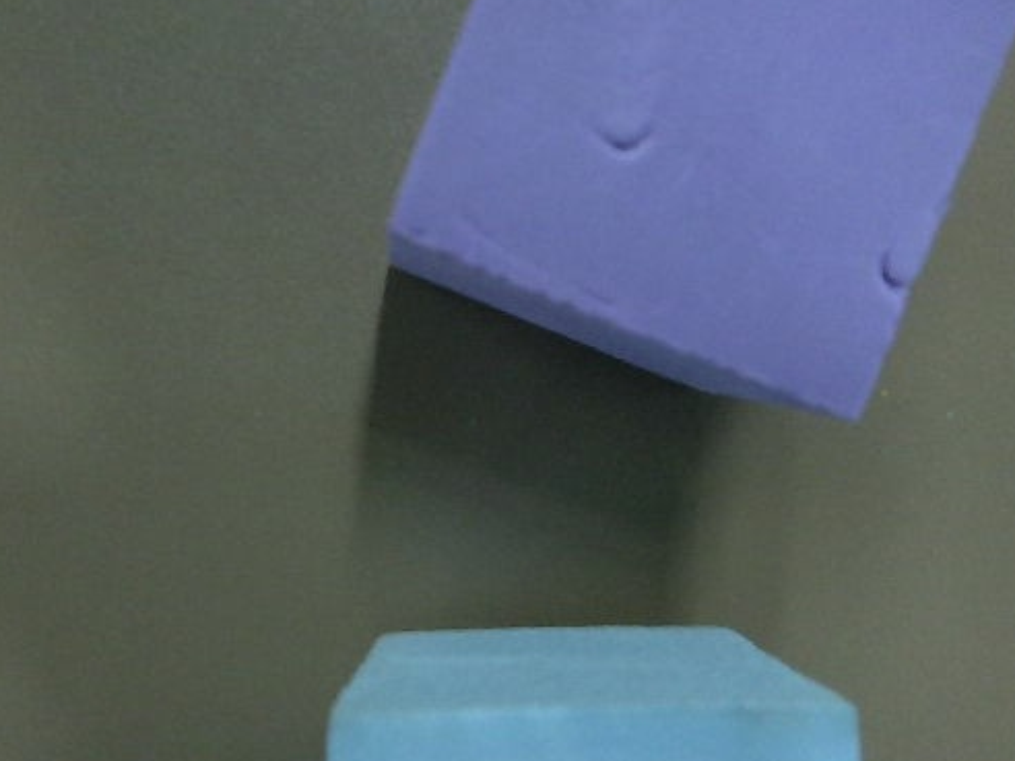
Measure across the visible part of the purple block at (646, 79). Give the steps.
Actual span ≈ 6.0 cm
Endpoints: (471, 11), (948, 197)
Span in the image = √((948 - 471)² + (197 - 11)²) = 512 px
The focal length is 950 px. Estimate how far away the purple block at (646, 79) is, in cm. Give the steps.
Distance from the camera = focal length × actual span / span in the image = 950 × 6.0 / 512 = 11.1 cm
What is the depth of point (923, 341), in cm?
17.8
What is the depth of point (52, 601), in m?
0.166
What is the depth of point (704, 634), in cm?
15.7
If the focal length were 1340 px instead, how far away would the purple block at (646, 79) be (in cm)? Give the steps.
Distance from the camera = focal length × actual span / span in the image = 1340 × 6.0 / 512 = 15.7 cm
